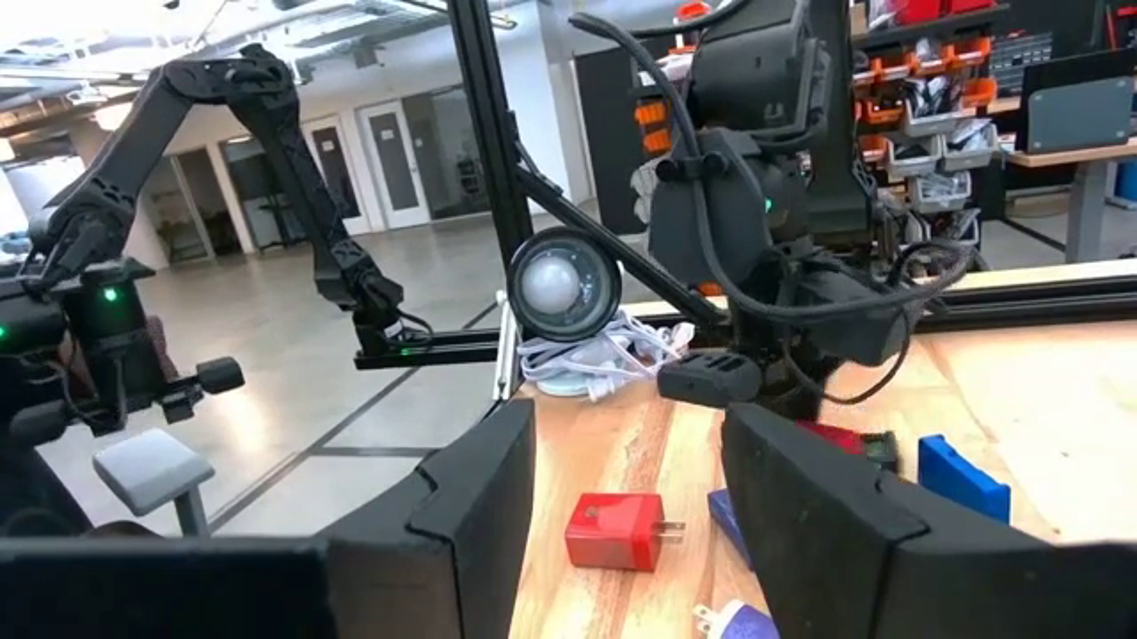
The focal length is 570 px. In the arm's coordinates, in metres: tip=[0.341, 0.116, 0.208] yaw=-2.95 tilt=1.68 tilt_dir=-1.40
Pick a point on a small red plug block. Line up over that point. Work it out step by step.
Small red plug block: at (617, 531)
Spot straight below the gripper: below the image
Gap right in the image ≈ -0.017 m
Gap up in the image ≈ 0.212 m
Image right, in the arm's axes = (cos(yaw), sin(yaw)) = (cos(-2.95), sin(-2.95)) = (-0.982, -0.190)
Image up, in the arm's axes = (-sin(yaw), cos(yaw)) = (0.190, -0.982)
Move = gap right × image right + gap up × image up = -0.017 × (-0.982, -0.190) + 0.212 × (0.190, -0.982) = (0.057, -0.205) m
Goal = tip + move = (0.341, 0.116) + (0.057, -0.205) = (0.398, -0.089) m
Length of the move = √(0.057² + (-0.205)²) = 0.213 m
Lined up before the move (within 0.02 m)? 0.213 ≥ 0.02, so no
